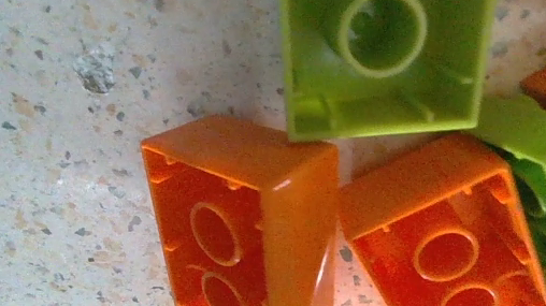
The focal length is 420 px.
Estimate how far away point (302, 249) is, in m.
0.071
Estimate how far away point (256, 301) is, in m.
0.076
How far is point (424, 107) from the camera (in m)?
0.071
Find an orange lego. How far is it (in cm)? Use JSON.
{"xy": [434, 222], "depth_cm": 8.2}
